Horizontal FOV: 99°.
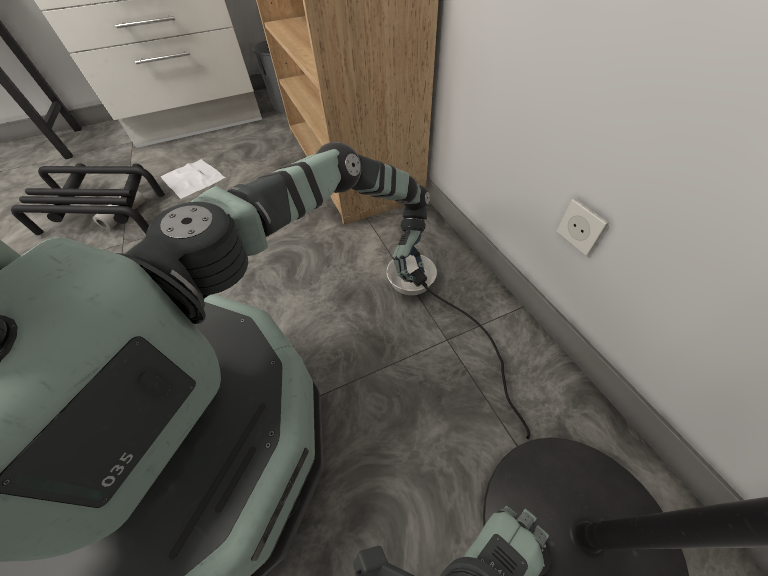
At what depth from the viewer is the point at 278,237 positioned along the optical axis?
3.641 feet

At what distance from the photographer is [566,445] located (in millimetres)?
655

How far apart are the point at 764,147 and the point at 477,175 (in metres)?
0.567

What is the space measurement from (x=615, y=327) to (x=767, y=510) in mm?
429

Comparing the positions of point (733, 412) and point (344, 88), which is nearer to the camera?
point (733, 412)

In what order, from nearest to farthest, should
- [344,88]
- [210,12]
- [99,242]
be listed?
[344,88]
[99,242]
[210,12]

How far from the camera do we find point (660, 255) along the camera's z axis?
1.722 ft

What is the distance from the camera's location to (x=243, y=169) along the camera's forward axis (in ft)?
4.566

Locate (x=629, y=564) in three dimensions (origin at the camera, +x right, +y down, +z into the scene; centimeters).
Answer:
(39.6, 44.6, 52.8)

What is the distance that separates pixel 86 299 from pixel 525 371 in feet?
2.604

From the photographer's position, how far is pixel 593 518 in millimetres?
563

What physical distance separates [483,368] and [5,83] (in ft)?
6.668

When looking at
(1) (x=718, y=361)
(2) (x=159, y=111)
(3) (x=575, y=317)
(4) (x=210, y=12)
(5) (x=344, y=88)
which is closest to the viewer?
(1) (x=718, y=361)

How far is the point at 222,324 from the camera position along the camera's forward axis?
597 mm

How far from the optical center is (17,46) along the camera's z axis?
1415 mm

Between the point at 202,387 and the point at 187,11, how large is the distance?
1.542 m

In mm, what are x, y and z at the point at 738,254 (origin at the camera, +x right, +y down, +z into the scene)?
(469, -44, 433)

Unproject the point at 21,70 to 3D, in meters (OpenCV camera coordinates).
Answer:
(-1.675, -1.005, 1.512)

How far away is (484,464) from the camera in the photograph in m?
0.655

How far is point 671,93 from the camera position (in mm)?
439

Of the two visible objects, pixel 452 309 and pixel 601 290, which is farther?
pixel 452 309

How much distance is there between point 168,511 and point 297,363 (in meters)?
0.244
